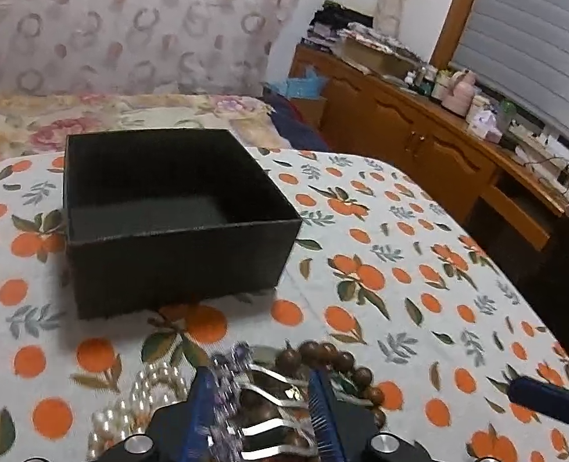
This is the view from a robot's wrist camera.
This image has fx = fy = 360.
The surface at column 445, row 176 — depth? Roughly is fine. Say it as you would aloud.
Fifty-five inches.
Between the silver hair comb at column 271, row 415 and the surface at column 268, row 255, what's the distance? Roughly is fine. Say it as you would aloud.
Four inches.
Which is at less depth: the surface at column 406, row 42 or the silver hair comb at column 271, row 415?
The silver hair comb at column 271, row 415.
What is the distance between the camera and the surface at column 519, row 163? Roughly is fine. Say it as you would aloud.
Fifty inches.
At what distance from the camera does the surface at column 233, row 453 appear? Roughly is fine. Say it as you would aloud.
Five inches.
Tell me how far into the scene the surface at column 368, row 300 sits, measured from the camera. Roughly is fine. Say it as you would aloud.
Ten inches.
How far away from the viewer does the surface at column 268, row 255 sit? Roughly is fine. Say it as you would aloud.
Eight inches.
What's the camera depth reading for the surface at column 158, row 276? Roughly is fine. Say it as you would aloud.
Seven inches.
